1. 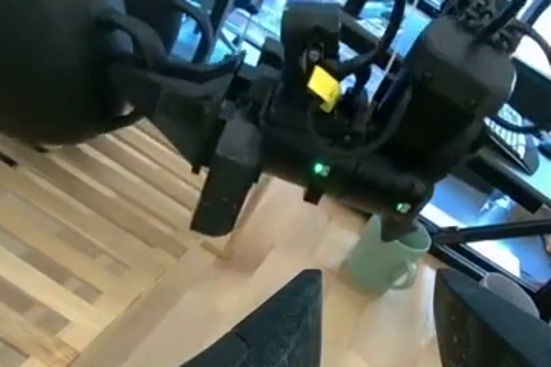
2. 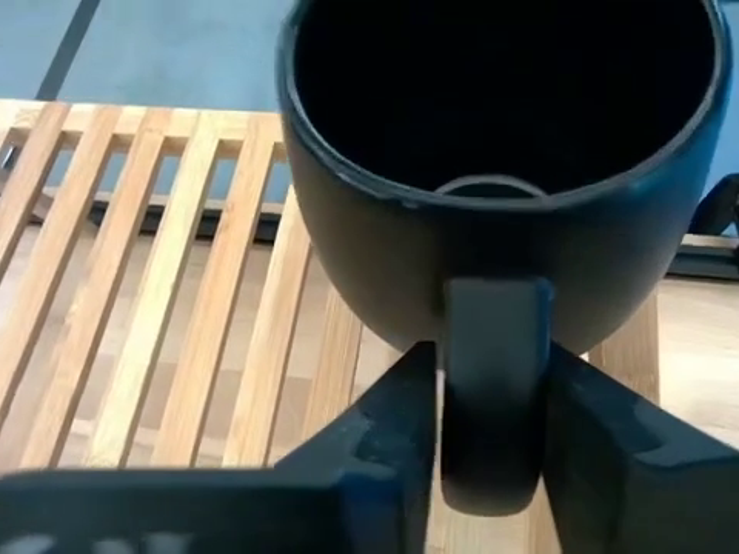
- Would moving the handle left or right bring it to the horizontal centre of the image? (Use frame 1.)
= right
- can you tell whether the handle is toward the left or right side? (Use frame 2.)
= right
